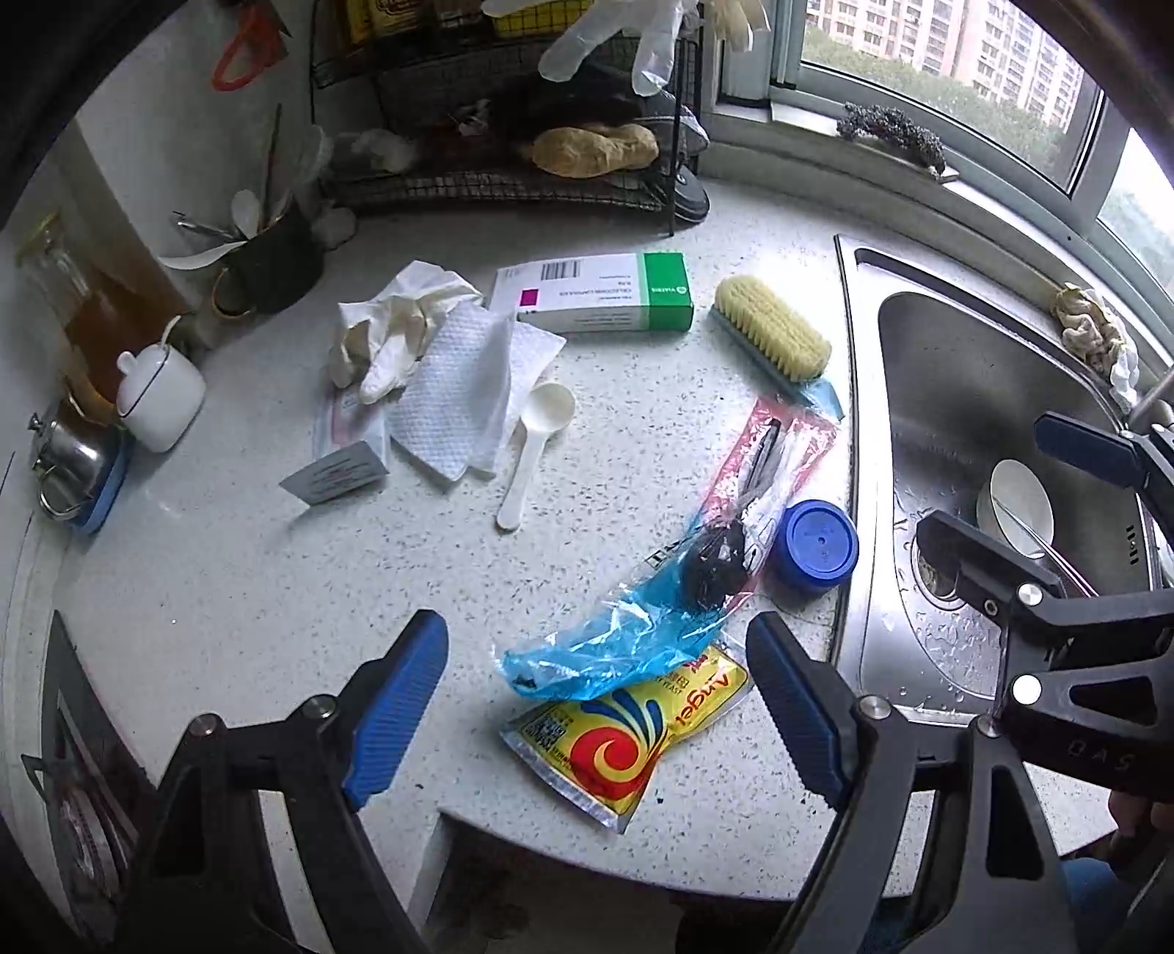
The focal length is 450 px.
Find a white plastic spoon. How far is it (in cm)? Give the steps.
Location: (548, 412)
Edge pixels: (498, 513), (561, 385)
Span in the image = √((561 − 498)² + (513 − 385)²) = 143 px
Physical span ≈ 7.7 cm
Depth = focal length × physical span ÷ span in the image = 450 × 7.7 ÷ 143 = 24.2 cm
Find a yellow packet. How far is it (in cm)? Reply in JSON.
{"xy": [596, 750], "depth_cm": 16.1}
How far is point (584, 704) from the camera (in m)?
0.171
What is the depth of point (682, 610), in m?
0.180
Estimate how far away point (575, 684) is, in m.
0.140
